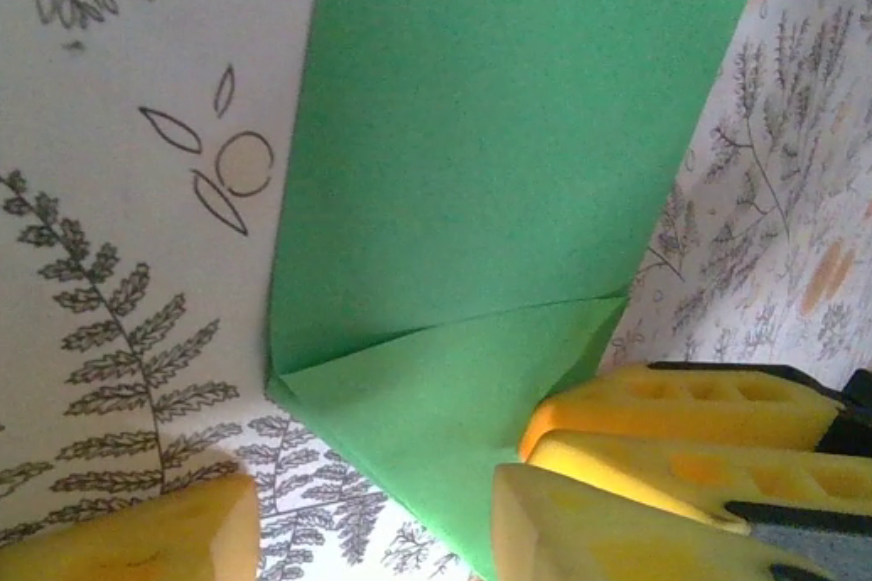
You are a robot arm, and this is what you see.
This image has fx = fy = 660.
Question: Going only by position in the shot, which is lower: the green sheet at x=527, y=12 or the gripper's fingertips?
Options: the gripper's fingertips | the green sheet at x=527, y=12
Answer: the gripper's fingertips

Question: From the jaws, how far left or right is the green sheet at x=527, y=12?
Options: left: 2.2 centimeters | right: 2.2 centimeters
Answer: right: 2.2 centimeters

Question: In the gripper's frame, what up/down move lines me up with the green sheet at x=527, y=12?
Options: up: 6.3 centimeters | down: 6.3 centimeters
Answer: up: 6.3 centimeters

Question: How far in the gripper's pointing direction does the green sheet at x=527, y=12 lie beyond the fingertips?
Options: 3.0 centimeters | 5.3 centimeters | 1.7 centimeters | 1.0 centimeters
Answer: 3.0 centimeters

